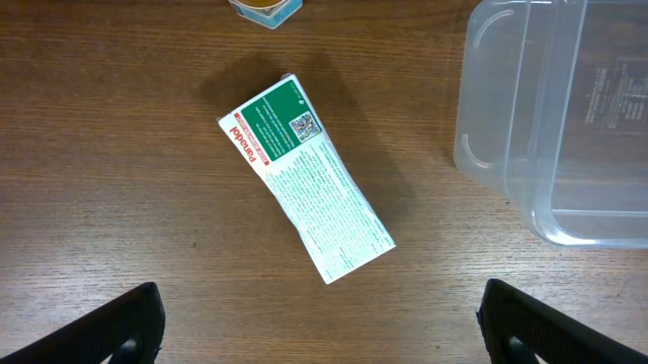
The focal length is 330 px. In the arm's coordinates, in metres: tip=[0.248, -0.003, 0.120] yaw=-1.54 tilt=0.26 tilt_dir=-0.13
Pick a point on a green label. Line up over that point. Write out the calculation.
Green label: at (279, 117)
Going straight down, the gripper lands at: (316, 205)
Offset right in the picture ≈ -0.020 m
Offset up in the picture ≈ 0.052 m
Picture right, in the arm's axes = (cos(yaw), sin(yaw)) = (cos(-1.54), sin(-1.54)) = (0.031, -1.000)
Picture up, in the arm's axes = (-sin(yaw), cos(yaw)) = (1.000, 0.031)
Move = offset right × picture right + offset up × picture up = -0.020 × (0.031, -1.000) + 0.052 × (1.000, 0.031) = (0.051, 0.022) m
Target = tip + move = (0.248, -0.003) + (0.051, 0.022) = (0.299, 0.019) m
Distance to move = √(0.051² + 0.022²) = 0.056 m
Already lined up (within 0.02 m)? 0.056 ≥ 0.02, so no
